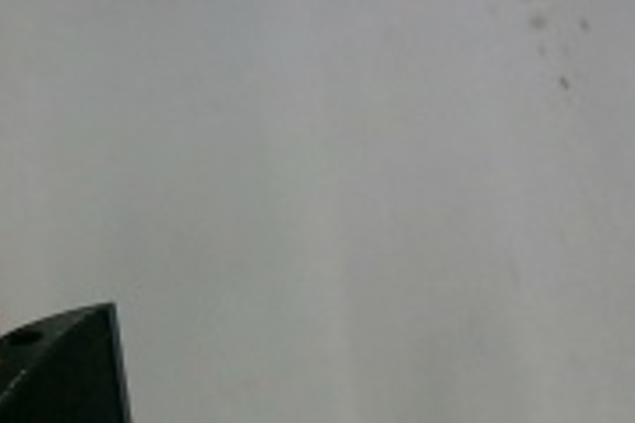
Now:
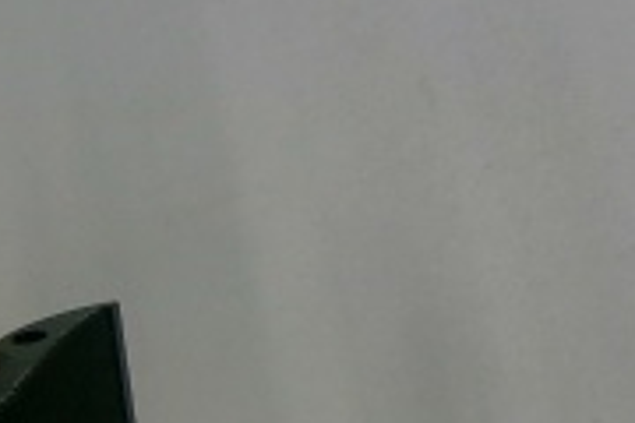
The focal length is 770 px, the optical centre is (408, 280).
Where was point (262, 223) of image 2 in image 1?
[326, 405]
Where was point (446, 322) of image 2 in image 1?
out of view
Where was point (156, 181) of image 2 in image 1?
[216, 349]
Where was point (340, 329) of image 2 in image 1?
out of view
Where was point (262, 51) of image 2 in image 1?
[338, 213]
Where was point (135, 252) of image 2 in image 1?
out of view
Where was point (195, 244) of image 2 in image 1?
out of view
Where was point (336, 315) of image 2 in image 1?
out of view
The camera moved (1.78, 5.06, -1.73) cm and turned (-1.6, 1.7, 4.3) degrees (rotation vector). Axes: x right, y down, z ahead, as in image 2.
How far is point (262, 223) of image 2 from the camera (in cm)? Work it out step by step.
Same point in image 1: (326, 405)
Lens distortion: small
Corrected for the turn = (326, 405) rotated by (1.6, -1.7, -4.3) degrees = (312, 390)
Parallax in y = 390 - 223 = 167 px
Pixels from centre = 390 - 280 = 110 px
Depth = (focal length * move down - pixels from centre * move ahead) / parallax = (770 * 5.06 - 110 * (-1.73)) / 167 = (3896.2 - (-190.3)) / 167 = 4086.5 / 167 = 24.5 cm
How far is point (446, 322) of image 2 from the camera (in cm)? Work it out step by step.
Same point in image 1: out of view, so can't triangulate
Depth by eye: about 24.0 cm
